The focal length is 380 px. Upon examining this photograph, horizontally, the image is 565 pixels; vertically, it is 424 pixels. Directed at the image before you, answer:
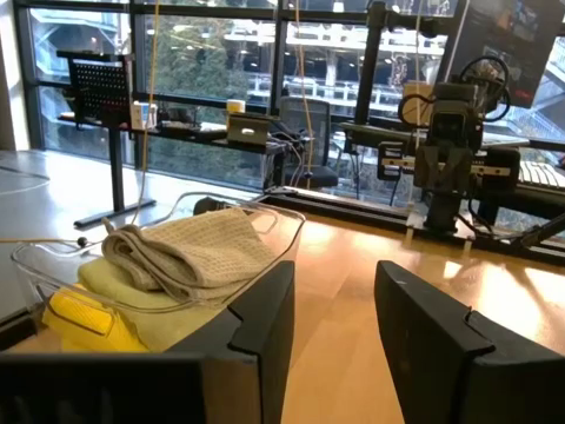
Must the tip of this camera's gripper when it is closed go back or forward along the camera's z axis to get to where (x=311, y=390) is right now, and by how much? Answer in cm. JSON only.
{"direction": "forward", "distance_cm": 23.4}

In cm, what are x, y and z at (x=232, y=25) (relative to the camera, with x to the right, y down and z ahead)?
(-47.8, -180.1, 370.8)

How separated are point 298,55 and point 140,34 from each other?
184.5 cm

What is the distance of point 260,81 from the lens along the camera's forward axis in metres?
3.72

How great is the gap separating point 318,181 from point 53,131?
12.225 ft

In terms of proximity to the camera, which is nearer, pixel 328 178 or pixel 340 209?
pixel 340 209

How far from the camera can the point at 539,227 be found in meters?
0.65

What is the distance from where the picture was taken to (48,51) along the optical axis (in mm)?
4726

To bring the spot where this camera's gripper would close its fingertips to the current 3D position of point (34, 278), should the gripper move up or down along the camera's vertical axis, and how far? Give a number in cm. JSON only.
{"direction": "down", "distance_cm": 3.4}

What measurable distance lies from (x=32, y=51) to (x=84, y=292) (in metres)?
5.74

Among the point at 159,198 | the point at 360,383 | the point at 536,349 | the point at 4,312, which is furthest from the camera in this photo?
the point at 159,198

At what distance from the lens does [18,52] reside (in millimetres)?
4744

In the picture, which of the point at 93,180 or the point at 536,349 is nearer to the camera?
the point at 536,349

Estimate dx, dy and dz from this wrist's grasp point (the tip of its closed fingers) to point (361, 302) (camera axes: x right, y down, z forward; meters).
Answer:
(0.089, 0.098, 0.385)

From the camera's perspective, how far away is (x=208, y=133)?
2.28 meters

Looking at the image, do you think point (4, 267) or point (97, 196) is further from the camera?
point (97, 196)

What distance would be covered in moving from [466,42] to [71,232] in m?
2.84

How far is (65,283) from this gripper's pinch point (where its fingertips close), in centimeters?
29.6

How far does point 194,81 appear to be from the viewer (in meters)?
3.98

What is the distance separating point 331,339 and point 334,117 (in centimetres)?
328.4

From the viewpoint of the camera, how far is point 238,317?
0.07 meters

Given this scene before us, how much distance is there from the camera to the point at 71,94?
101.38 inches

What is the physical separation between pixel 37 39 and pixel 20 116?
37.26 inches

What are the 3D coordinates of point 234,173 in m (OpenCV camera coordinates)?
(-0.492, -0.399, 4.028)

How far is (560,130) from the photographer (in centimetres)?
300.7

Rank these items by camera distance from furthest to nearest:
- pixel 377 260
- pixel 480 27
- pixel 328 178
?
pixel 328 178
pixel 480 27
pixel 377 260

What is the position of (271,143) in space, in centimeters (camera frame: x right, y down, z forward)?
(-6.1, -39.6, 220.6)
